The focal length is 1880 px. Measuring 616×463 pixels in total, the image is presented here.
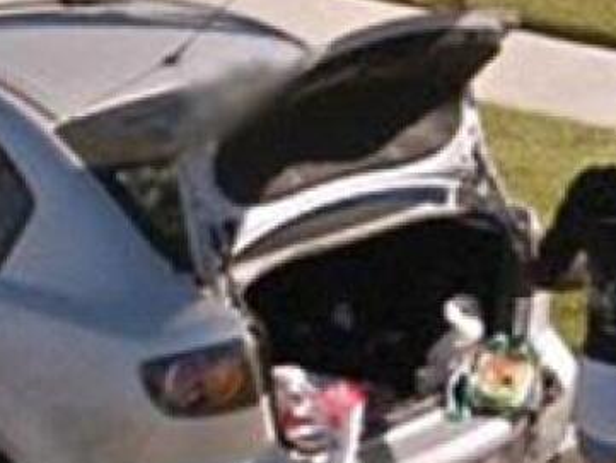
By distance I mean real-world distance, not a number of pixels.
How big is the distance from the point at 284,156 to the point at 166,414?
690 millimetres

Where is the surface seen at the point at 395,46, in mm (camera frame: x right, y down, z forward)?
(199, -419, 4323)

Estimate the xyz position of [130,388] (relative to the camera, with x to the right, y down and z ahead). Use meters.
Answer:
(-0.38, 0.34, 4.18)

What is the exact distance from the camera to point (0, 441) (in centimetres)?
444

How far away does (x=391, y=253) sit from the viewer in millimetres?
4891

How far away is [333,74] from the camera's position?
4276 millimetres

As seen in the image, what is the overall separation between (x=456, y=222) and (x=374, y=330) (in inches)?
14.2

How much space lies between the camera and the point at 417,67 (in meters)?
4.49

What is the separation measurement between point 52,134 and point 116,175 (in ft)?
0.74

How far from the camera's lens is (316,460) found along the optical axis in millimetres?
4301

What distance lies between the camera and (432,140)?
15.7ft

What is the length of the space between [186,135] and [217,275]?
346 millimetres

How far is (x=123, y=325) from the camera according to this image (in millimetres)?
4238

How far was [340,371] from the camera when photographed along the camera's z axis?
4.83m

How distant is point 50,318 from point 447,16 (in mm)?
1144

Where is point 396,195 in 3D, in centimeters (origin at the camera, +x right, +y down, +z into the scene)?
(22, -9, 467)

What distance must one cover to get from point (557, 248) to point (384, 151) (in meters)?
0.76

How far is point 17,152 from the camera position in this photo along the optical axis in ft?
15.1
